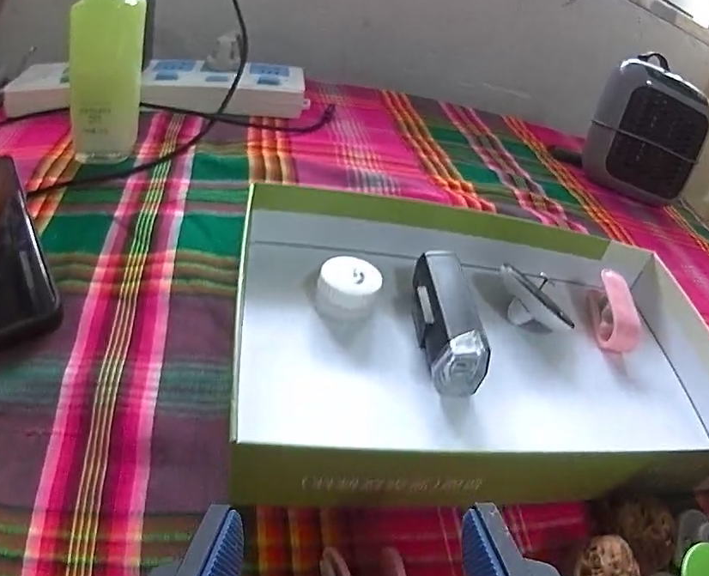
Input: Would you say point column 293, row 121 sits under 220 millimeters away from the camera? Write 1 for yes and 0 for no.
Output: 0
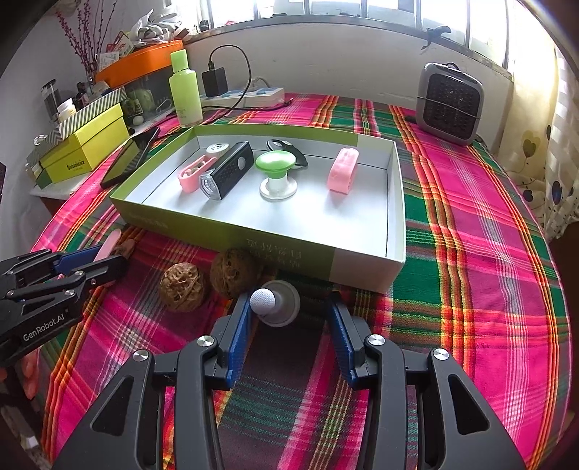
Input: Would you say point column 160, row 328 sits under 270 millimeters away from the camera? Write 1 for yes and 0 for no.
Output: 1
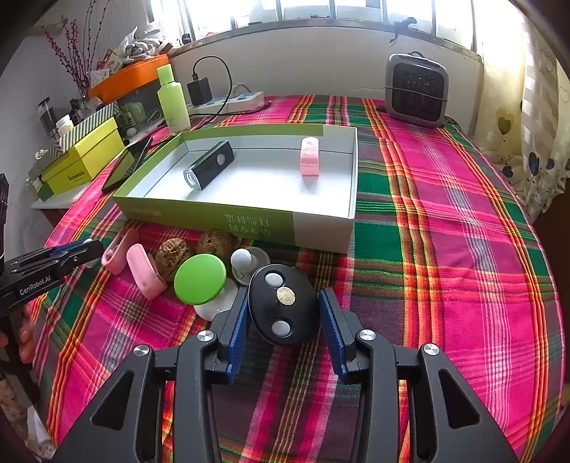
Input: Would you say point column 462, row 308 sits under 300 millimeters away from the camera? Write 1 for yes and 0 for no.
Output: 1
